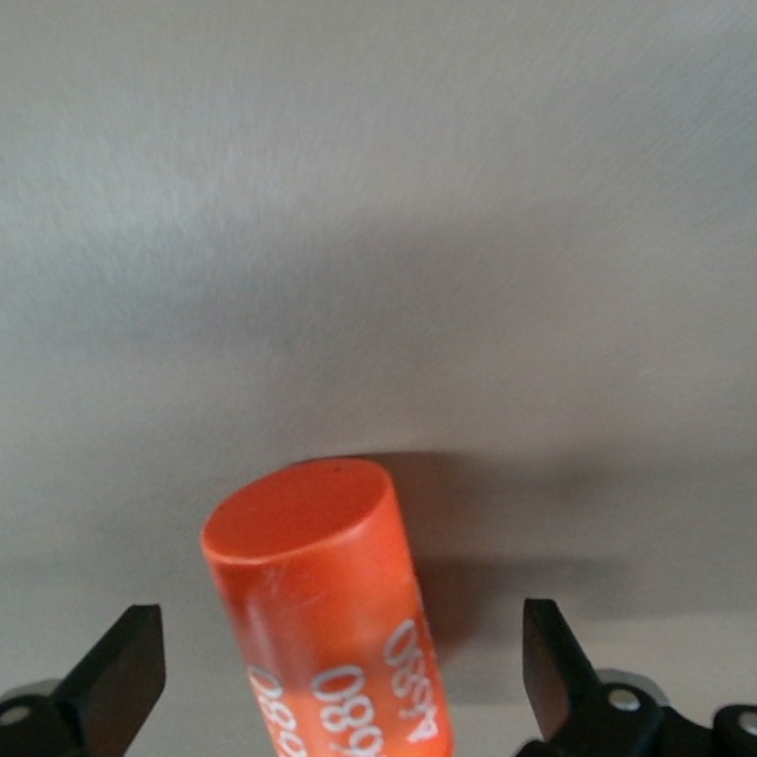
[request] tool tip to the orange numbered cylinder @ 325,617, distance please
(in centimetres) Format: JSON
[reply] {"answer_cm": 3.8}
